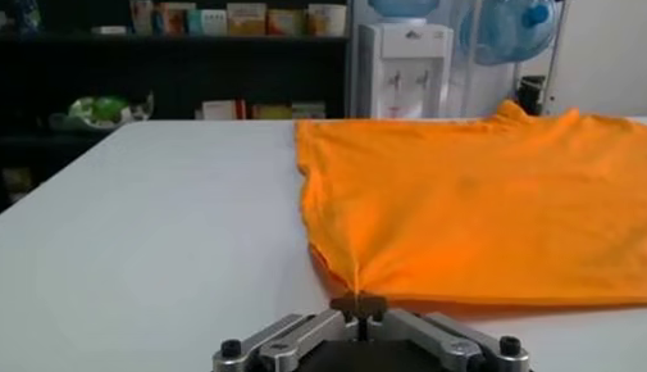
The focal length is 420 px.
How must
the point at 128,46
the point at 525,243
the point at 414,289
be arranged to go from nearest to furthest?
the point at 414,289 → the point at 525,243 → the point at 128,46

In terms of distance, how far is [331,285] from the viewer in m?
0.286

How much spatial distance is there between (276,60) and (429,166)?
4.883 feet

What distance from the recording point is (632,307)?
26.0 centimetres

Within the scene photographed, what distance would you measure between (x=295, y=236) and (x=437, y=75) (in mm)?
1394

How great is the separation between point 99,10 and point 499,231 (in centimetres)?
191.8

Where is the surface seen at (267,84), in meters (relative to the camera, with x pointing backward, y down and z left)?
(-1.880, -0.446, 0.247)

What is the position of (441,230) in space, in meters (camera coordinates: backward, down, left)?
(-0.350, 0.037, -0.099)

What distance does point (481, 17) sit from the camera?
1572mm

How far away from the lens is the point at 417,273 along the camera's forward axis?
0.968ft

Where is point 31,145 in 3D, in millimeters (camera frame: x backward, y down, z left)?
(-1646, -153, 1121)

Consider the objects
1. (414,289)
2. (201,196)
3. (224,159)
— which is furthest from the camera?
(224,159)

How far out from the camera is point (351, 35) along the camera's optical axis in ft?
5.381

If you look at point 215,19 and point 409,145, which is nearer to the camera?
point 409,145

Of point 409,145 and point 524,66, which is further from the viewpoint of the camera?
point 524,66

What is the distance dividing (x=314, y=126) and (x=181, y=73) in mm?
1425

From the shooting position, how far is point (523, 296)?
0.268 m

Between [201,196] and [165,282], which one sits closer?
[165,282]

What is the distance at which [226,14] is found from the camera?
1700 mm

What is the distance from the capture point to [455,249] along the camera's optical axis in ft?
1.058

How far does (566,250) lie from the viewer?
1.044ft

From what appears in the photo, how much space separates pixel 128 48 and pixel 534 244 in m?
1.873

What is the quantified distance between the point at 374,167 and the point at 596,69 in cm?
203.4
